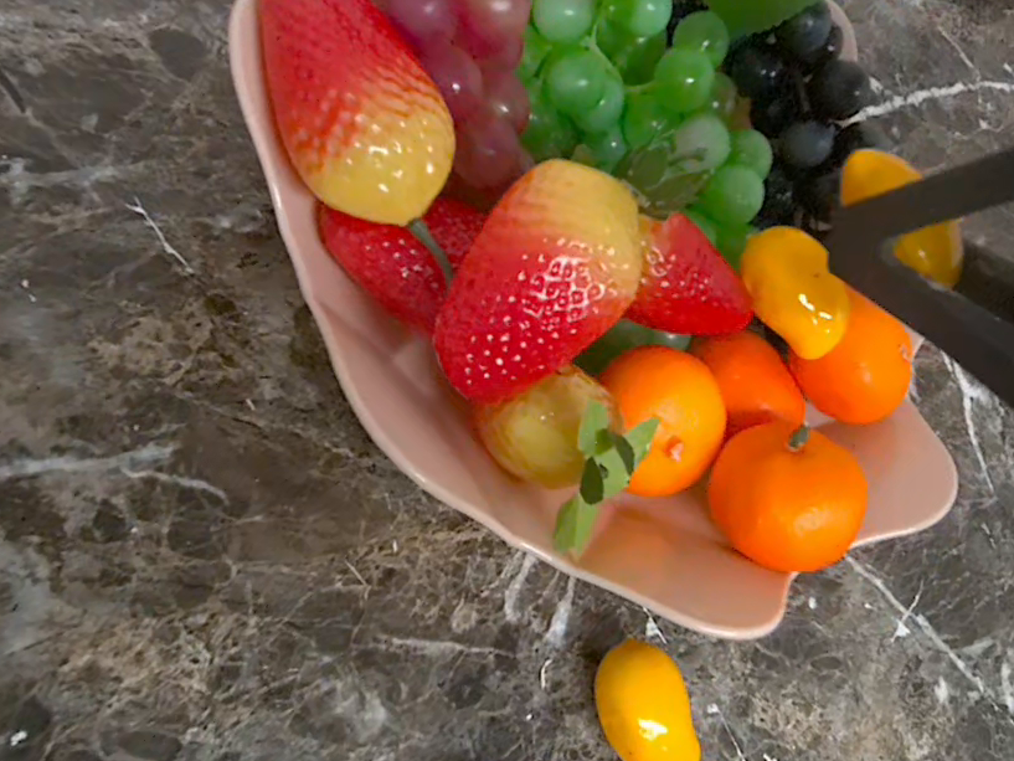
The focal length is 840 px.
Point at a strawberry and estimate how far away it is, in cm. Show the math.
Position in the image: (361, 117)
Opposite edges: (281, 140), (413, 55)
Apparent size = √((413 - 281)² + (140 - 55)²) = 157 px
Physical size ≈ 3.6 cm
Depth = focal length · physical size / apparent size = 840 · 3.6 / 157 = 19.3 cm
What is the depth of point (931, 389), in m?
0.385
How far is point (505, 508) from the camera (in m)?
0.205
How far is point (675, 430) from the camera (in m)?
0.236
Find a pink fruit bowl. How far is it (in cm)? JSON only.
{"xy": [659, 556], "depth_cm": 22.3}
